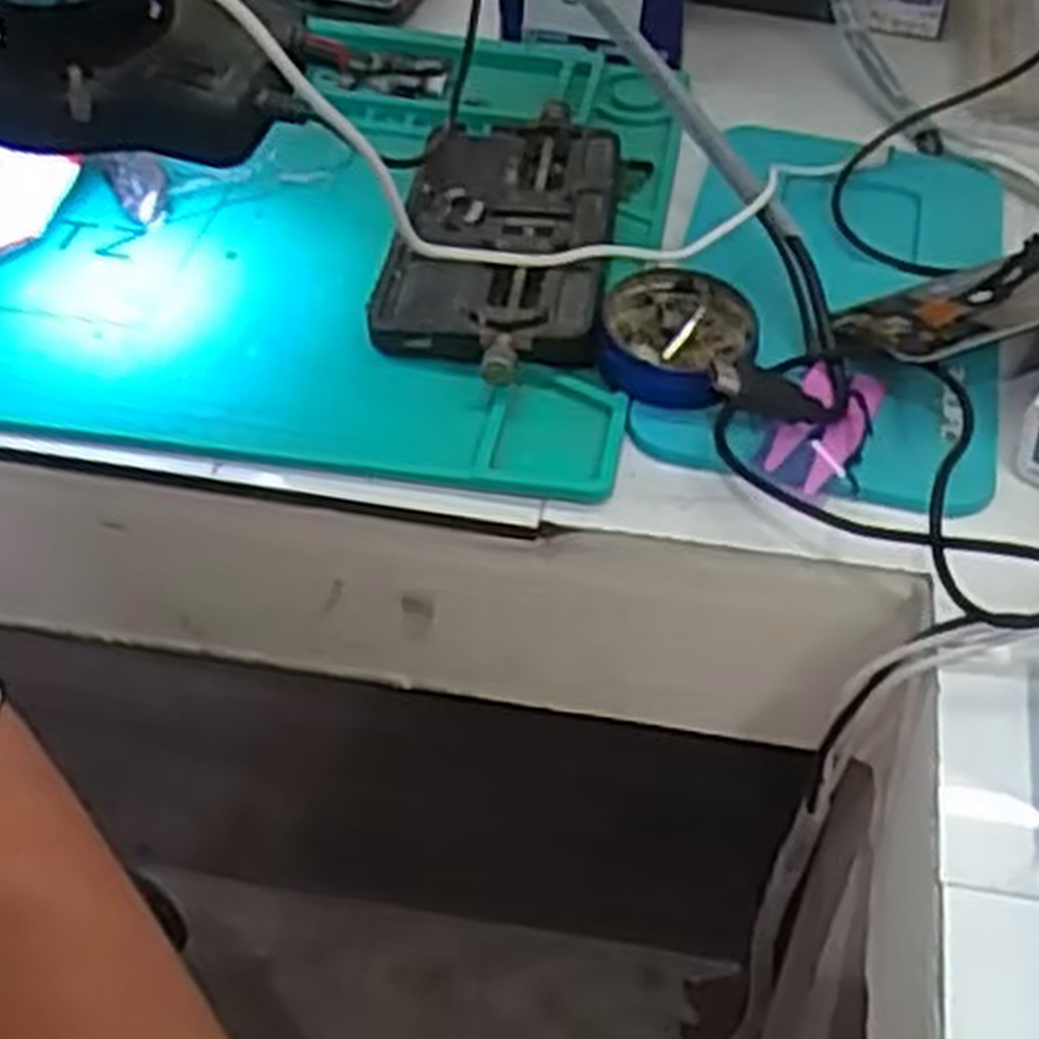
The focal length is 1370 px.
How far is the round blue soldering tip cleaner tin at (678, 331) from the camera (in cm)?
52.4
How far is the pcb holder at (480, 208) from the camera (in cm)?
55.8
